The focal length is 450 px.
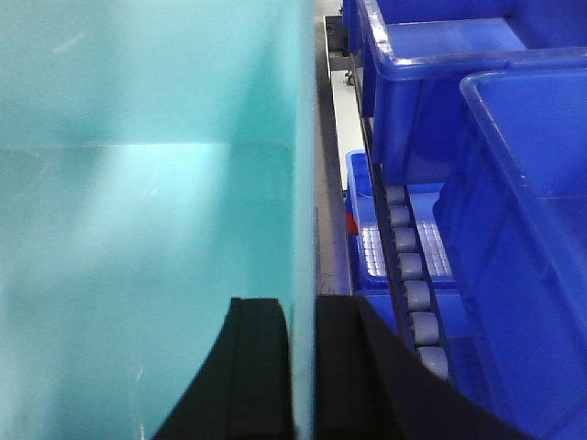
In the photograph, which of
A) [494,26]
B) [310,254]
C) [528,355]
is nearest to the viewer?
[310,254]

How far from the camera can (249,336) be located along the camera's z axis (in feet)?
0.325

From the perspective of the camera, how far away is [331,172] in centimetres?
53.4

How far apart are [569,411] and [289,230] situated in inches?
8.06

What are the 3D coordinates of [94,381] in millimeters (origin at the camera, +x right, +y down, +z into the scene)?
(-94, 83, 218)

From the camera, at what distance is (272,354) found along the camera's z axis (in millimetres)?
93

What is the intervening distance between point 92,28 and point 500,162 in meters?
0.282

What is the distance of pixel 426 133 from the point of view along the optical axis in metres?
0.488

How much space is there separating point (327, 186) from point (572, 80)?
25.1 centimetres

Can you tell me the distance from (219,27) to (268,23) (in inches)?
1.09

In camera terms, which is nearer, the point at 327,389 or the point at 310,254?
the point at 327,389

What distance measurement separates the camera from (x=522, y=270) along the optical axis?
12.72 inches

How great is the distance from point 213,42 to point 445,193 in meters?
0.355

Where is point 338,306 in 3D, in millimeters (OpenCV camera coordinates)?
(11, 24, 110)

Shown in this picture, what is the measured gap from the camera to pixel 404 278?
18.97 inches

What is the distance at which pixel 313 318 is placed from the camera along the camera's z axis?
0.347 ft

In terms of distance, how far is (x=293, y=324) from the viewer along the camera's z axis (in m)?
0.103

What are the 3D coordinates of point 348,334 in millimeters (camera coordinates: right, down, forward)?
(12, 28, 102)

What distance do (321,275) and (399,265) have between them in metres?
0.110

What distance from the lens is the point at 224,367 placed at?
89mm

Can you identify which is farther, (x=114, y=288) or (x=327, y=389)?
(x=114, y=288)

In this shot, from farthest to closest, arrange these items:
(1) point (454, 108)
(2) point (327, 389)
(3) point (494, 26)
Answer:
(3) point (494, 26), (1) point (454, 108), (2) point (327, 389)

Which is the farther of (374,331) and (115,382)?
(115,382)
